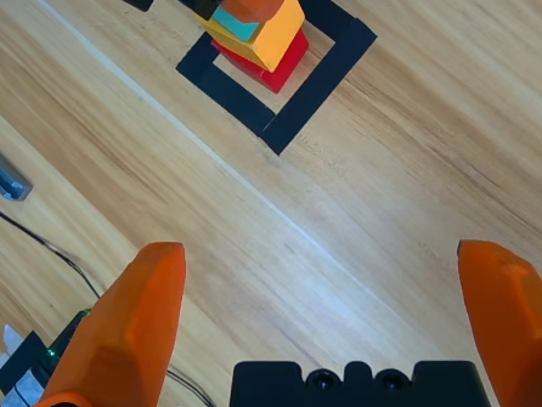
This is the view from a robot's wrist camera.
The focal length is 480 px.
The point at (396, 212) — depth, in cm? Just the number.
30.7
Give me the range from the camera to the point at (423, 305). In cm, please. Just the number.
29.9
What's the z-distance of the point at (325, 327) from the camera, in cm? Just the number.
31.6
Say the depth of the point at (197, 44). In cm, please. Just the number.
35.2
